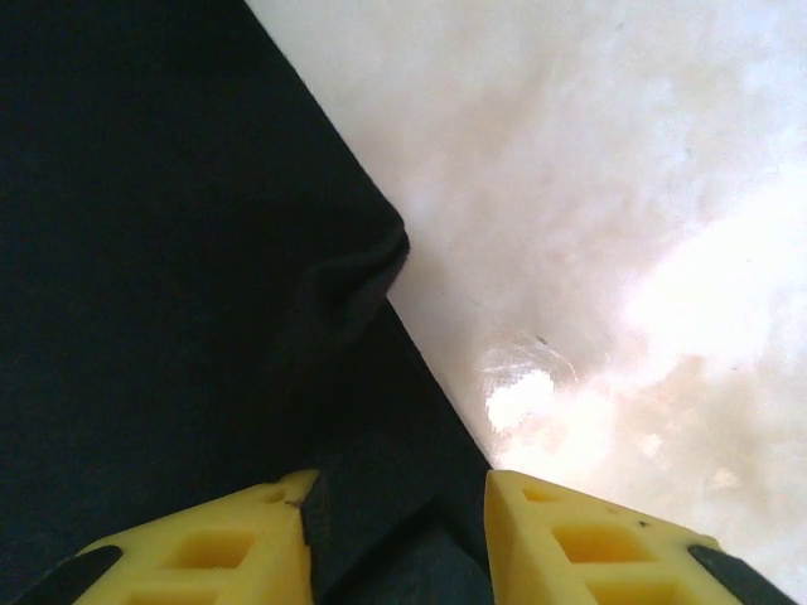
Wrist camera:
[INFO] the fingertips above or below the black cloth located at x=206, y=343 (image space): below
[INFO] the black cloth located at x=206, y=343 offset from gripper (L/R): left 4 cm
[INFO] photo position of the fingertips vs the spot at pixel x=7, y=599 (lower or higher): higher
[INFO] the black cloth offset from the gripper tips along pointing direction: 2 cm
